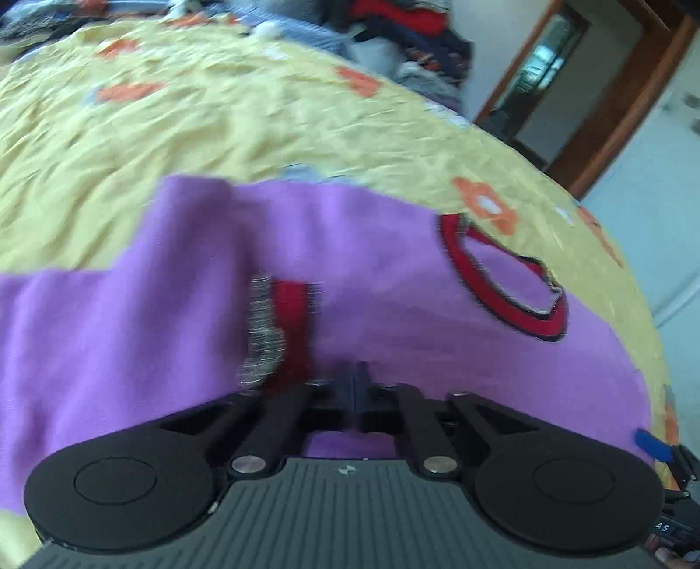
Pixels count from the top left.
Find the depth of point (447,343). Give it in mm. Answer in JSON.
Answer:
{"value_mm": 207}
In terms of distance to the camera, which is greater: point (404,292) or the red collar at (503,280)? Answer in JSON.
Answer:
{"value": "red collar at (503,280)"}
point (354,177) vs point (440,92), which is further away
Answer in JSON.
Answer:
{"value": "point (440,92)"}
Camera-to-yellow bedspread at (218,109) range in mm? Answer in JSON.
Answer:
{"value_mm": 274}
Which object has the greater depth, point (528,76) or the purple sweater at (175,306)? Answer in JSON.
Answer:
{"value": "point (528,76)"}
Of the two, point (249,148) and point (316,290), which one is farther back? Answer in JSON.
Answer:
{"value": "point (249,148)"}
